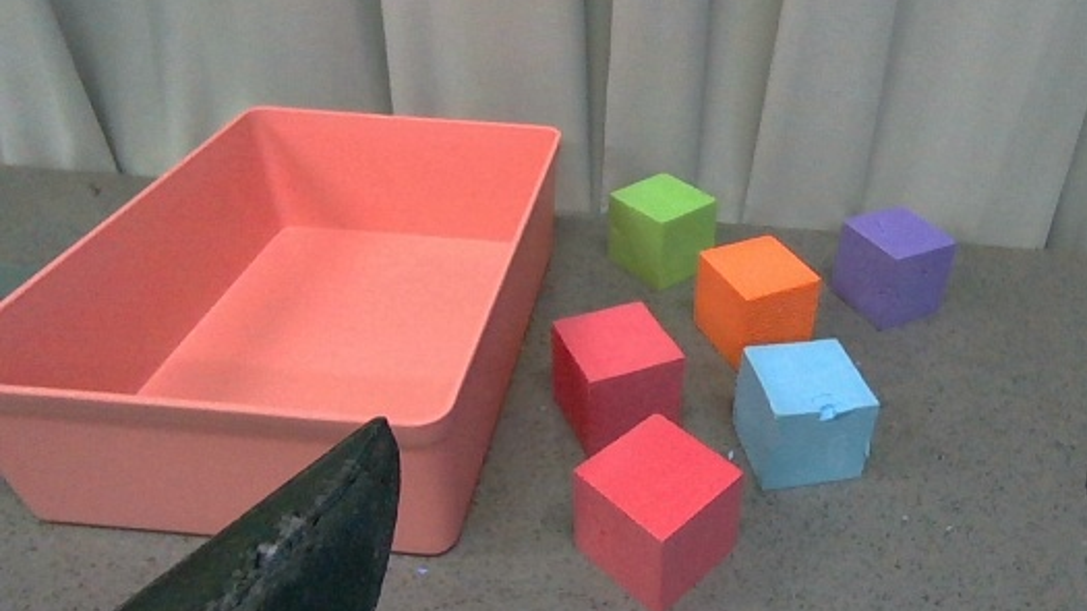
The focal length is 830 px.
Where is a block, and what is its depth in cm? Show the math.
Pixel: (655, 496)
Opposite edges: (598, 565), (711, 452)
Size in pixels = √((711 - 598)² + (565 - 452)²) = 160 px
Real size ≈ 7.9 cm
Depth = focal length × real size / size in pixels = 830 × 7.9 / 160 = 41.0 cm
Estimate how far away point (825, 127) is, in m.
0.67
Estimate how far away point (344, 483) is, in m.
0.08
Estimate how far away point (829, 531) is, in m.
0.45
